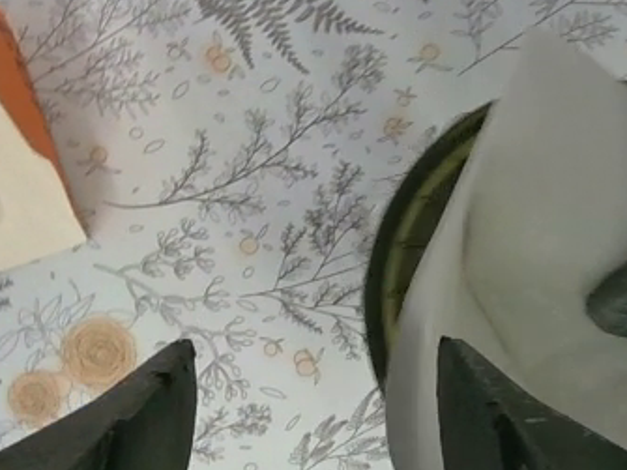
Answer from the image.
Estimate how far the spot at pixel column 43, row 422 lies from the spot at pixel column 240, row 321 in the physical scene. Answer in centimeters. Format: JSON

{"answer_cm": 11.6}

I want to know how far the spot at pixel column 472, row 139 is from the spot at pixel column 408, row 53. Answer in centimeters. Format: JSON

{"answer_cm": 21.8}

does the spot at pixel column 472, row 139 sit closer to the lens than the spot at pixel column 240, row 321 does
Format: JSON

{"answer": true}

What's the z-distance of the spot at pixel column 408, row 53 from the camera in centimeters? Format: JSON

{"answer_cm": 37.8}

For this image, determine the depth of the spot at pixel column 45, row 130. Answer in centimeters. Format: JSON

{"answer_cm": 35.6}

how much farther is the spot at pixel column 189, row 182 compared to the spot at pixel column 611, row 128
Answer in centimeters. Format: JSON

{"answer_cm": 22.3}

